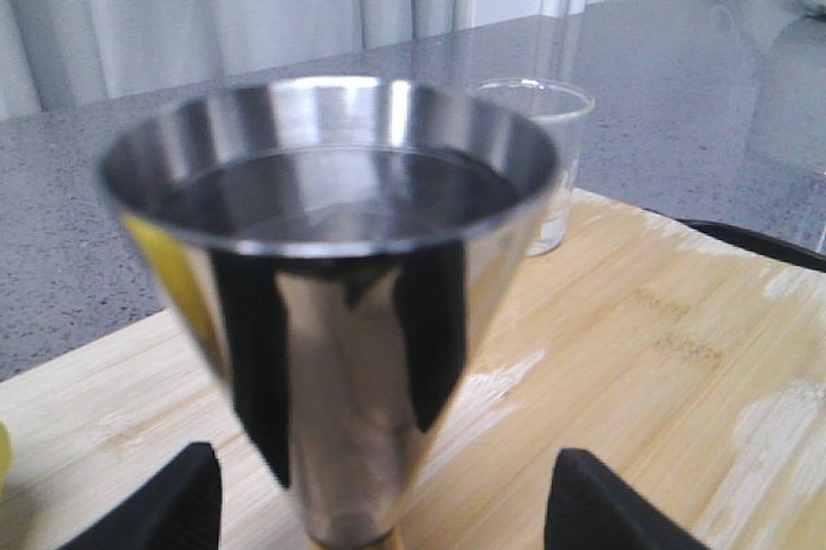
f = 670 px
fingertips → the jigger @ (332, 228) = 0.05 m
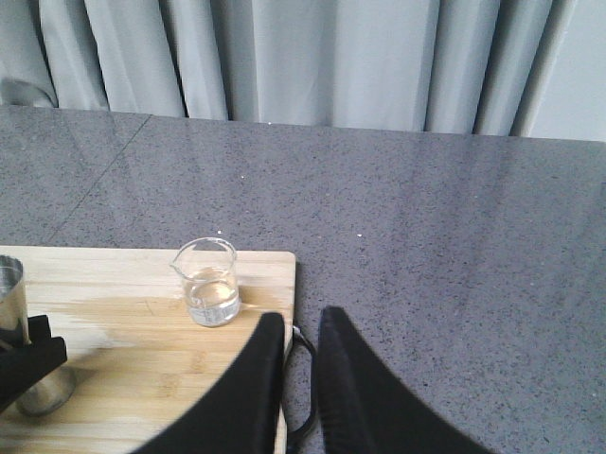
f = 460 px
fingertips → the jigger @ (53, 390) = 0.30 m
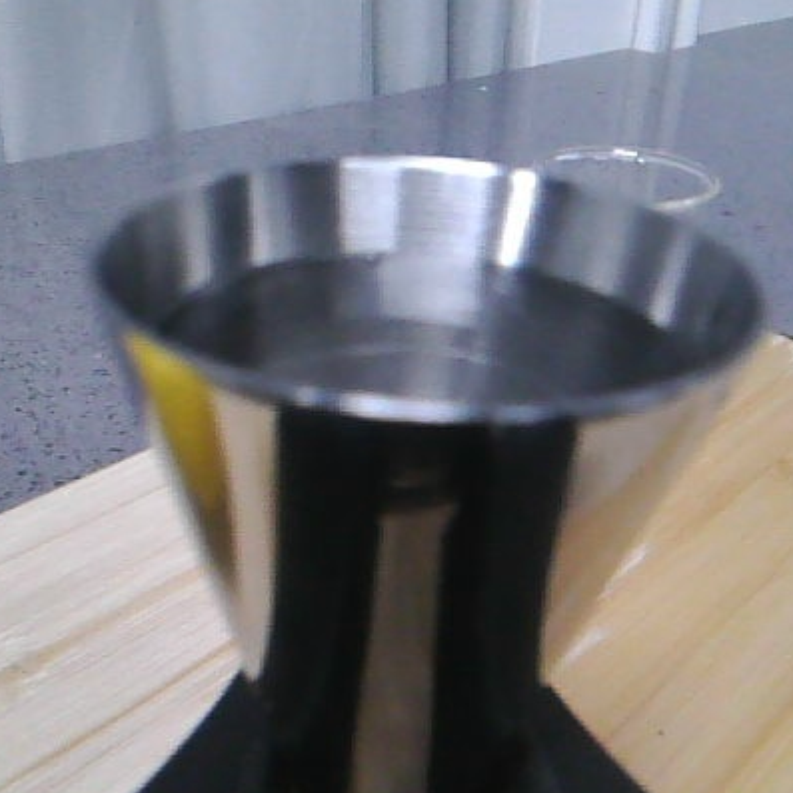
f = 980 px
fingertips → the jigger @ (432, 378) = 0.05 m
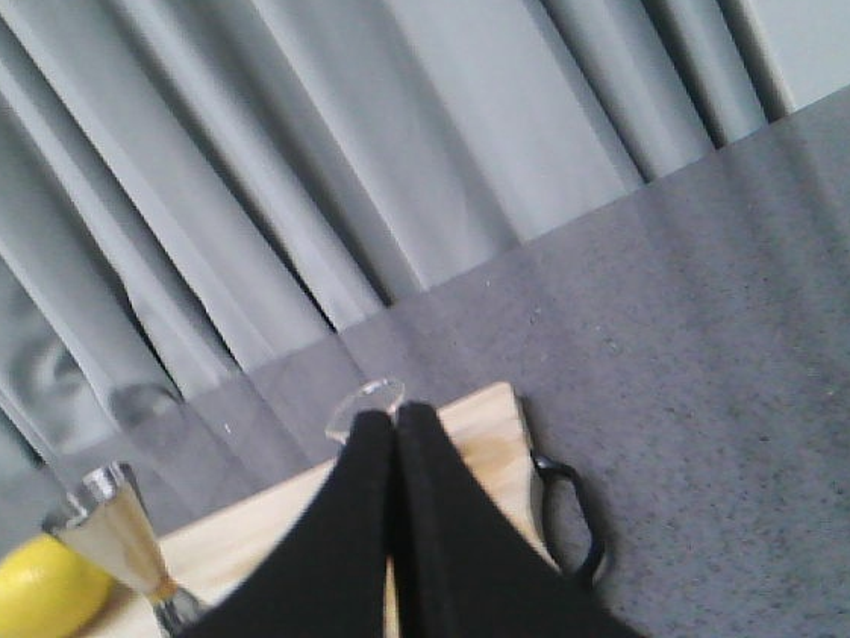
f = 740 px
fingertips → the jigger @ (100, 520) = 0.28 m
